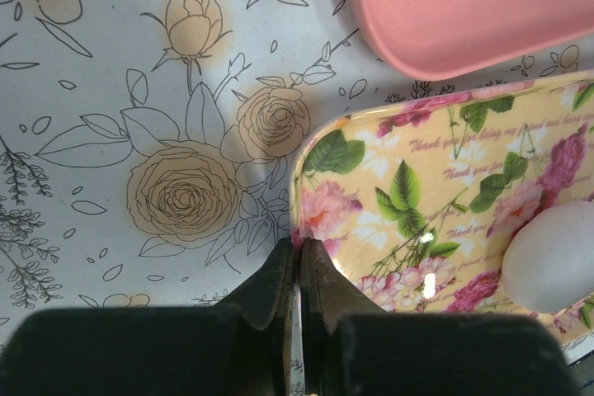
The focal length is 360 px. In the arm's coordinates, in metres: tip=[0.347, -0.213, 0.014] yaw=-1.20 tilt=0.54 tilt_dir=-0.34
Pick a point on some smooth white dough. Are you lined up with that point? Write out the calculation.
Smooth white dough: pixel (568, 249)
Spot straight below the gripper: (298, 242)
Offset right in the image: about 0.144 m
Offset up in the image: about -0.024 m
Image right, in the arm's axes = (cos(yaw), sin(yaw)) = (cos(-1.20), sin(-1.20)) = (0.362, -0.932)
Image up, in the arm's axes = (-sin(yaw), cos(yaw)) = (0.932, 0.362)
Move = offset right * image right + offset up * image up = 0.144 * (0.362, -0.932) + (-0.024) * (0.932, 0.362) = (0.030, -0.143) m
New position = tip + move = (0.347, -0.213) + (0.030, -0.143) = (0.377, -0.356) m
Length of the move = sqrt(0.030^2 + (-0.143)^2) = 0.146 m
Lined up (within 0.02 m)? 0.146 >= 0.02, so no
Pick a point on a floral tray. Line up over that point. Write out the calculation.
Floral tray: pixel (429, 173)
Spot straight below the gripper: (298, 242)
Offset right in the image: about 0.062 m
Offset up in the image: about 0.023 m
Image right, in the arm's axes = (cos(yaw), sin(yaw)) = (cos(-1.20), sin(-1.20)) = (0.362, -0.932)
Image up, in the arm's axes = (-sin(yaw), cos(yaw)) = (0.932, 0.362)
Move = offset right * image right + offset up * image up = 0.062 * (0.362, -0.932) + 0.023 * (0.932, 0.362) = (0.044, -0.049) m
New position = tip + move = (0.347, -0.213) + (0.044, -0.049) = (0.391, -0.262) m
Length of the move = sqrt(0.044^2 + (-0.049)^2) = 0.066 m
Lined up to begin with (within 0.02 m)? 0.066 >= 0.02, so no
